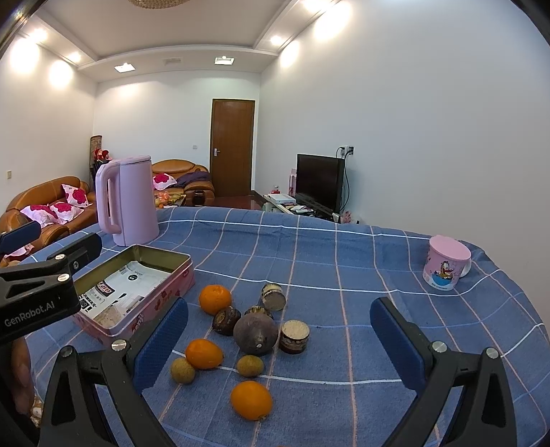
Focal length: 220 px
Q1. Range to point (x=210, y=196)?
A1. The distance from the camera to point (x=210, y=196) is 331.1 centimetres.

Q2. closest to cam between point (x=358, y=252) and point (x=306, y=115)?
A2. Of point (x=306, y=115) and point (x=358, y=252), the one nearer the lens is point (x=358, y=252).

Q3. Which is further into the scene, point (x=316, y=245) or point (x=341, y=396)?
A3. Of point (x=316, y=245) and point (x=341, y=396), the one sitting further away is point (x=316, y=245).

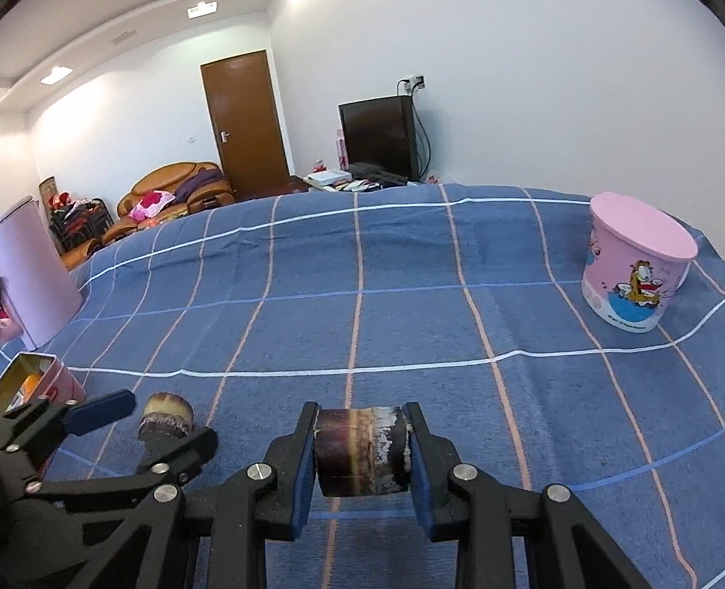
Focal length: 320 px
Q4. Range to point (x=232, y=270)?
A4. The distance from the camera to point (x=232, y=270) is 30.5 centimetres.

Q5. closest to cam between point (x=291, y=84) and point (x=343, y=392)?
A5. Of point (x=343, y=392) and point (x=291, y=84), the one nearer the lens is point (x=343, y=392).

Q6. Which is further into the scene, point (x=346, y=163) or point (x=550, y=287)?
A6. Of point (x=346, y=163) and point (x=550, y=287), the one sitting further away is point (x=346, y=163).

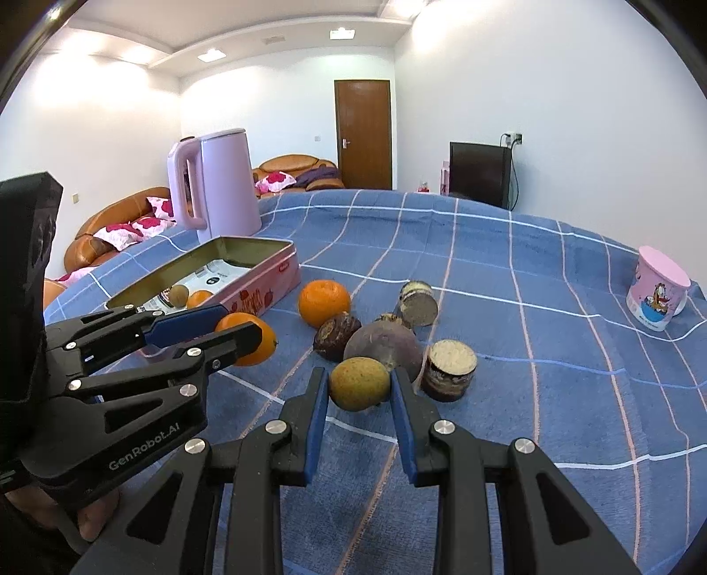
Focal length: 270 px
Q7. Range to point (x=380, y=262)?
A7. The distance from the camera to point (x=380, y=262) is 34.2 centimetres.

Q8. closest to cam between point (x=406, y=151) and point (x=437, y=439)?
A8. Of point (x=437, y=439) and point (x=406, y=151), the one nearer the lens is point (x=437, y=439).

Q9. Which is further into the scene, point (x=330, y=83) or point (x=517, y=202)?
A9. Of point (x=330, y=83) and point (x=517, y=202), the one sitting further away is point (x=330, y=83).

